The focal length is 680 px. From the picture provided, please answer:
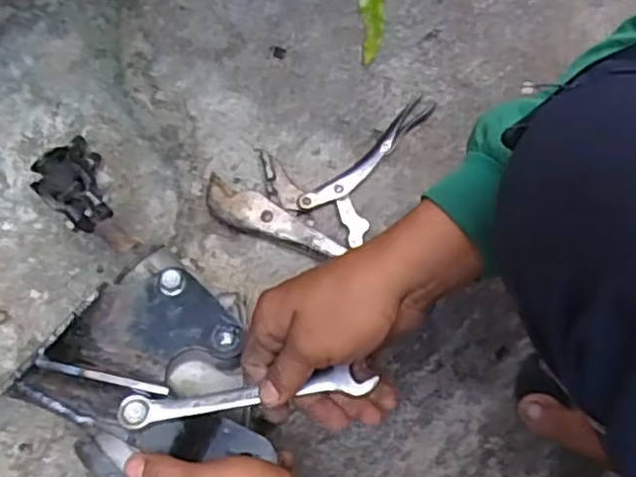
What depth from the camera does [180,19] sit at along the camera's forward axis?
66.9 cm

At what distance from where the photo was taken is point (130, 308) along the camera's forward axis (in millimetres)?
479

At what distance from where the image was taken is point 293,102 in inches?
25.37

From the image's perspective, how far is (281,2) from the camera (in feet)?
2.23

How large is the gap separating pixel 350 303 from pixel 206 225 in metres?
0.27

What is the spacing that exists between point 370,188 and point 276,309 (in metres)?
0.25

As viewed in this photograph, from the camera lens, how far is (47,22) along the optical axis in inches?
25.31

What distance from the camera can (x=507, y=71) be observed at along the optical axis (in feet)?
2.15

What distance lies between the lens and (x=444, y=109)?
2.115 feet

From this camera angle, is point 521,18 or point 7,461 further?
point 521,18

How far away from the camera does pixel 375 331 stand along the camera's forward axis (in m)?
0.38

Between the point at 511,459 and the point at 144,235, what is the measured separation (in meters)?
0.37

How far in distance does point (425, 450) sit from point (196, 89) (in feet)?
1.27

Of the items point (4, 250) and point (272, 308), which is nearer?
point (272, 308)

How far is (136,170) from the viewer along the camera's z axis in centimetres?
61.0

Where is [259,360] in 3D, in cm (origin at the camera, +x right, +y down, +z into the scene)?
(-3.7, 7.7, 43.0)

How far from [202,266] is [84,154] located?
0.14 meters

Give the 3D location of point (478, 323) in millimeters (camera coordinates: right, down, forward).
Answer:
(141, 75, 593)

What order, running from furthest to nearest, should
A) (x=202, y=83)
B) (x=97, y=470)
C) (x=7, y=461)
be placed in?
1. (x=202, y=83)
2. (x=7, y=461)
3. (x=97, y=470)

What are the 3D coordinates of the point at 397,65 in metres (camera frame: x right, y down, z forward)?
(0.077, -0.166, 0.657)

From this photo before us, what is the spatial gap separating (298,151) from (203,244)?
0.398 feet

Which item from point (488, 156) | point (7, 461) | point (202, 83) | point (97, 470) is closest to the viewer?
point (488, 156)

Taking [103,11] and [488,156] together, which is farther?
[103,11]
